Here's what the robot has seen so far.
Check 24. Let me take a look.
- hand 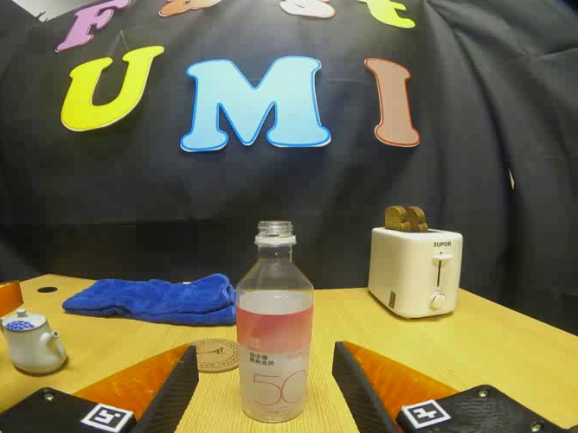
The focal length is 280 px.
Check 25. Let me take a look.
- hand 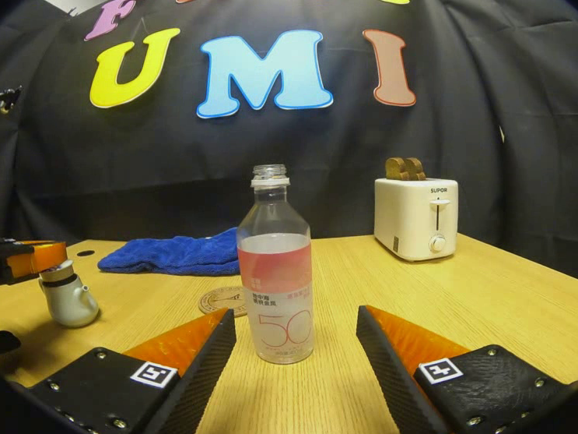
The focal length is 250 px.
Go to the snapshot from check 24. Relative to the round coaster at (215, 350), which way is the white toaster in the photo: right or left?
right
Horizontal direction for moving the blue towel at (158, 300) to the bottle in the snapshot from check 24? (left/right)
right
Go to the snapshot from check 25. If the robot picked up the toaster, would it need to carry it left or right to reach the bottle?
left
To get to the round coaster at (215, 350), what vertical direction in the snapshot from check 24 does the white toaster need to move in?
down
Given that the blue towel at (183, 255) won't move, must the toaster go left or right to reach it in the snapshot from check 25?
left
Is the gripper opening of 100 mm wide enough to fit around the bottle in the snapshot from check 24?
yes
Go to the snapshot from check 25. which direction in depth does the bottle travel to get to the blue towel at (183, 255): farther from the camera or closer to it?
farther
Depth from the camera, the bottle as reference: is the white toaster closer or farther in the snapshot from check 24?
farther
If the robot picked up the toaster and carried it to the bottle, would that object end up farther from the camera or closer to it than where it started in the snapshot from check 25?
closer
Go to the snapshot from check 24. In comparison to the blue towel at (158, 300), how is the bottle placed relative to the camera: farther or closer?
closer
